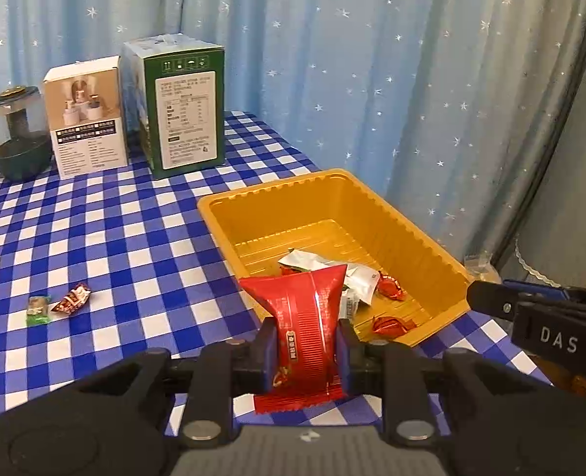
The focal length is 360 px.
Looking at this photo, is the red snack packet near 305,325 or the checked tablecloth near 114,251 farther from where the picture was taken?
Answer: checked tablecloth
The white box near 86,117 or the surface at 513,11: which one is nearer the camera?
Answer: white box near 86,117
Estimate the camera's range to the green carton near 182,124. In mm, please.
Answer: 537
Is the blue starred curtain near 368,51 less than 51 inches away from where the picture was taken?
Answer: yes
